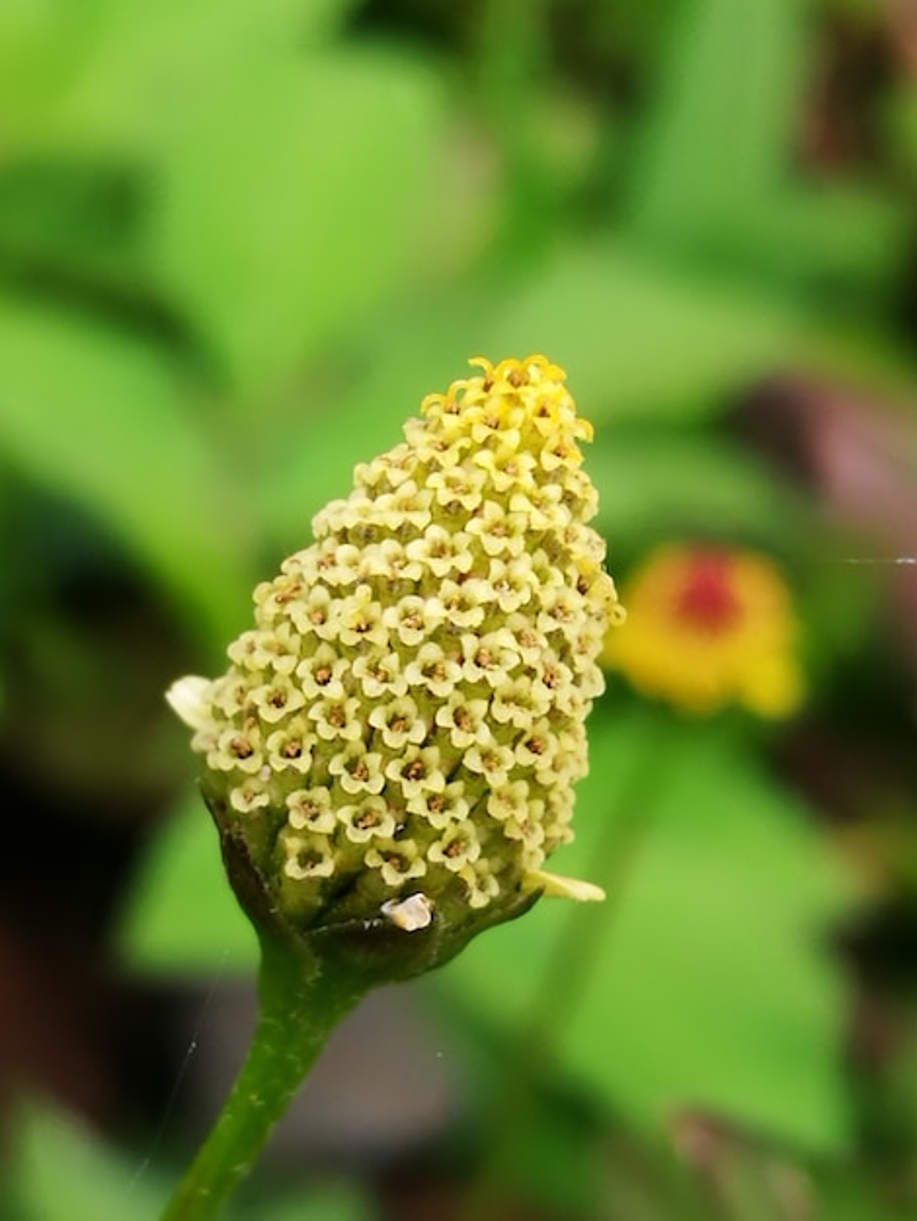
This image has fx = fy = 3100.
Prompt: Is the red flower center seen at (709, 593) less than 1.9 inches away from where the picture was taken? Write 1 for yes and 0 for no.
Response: 0

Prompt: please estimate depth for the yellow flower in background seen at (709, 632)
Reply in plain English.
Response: About 4.6 inches from the camera.

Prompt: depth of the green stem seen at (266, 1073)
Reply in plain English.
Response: Maybe 3.2 inches.

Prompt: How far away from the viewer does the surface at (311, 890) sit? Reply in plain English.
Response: I'd estimate 3.1 inches.

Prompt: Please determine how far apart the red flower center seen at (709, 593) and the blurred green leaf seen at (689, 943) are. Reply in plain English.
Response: Looks like 0.6 inches.

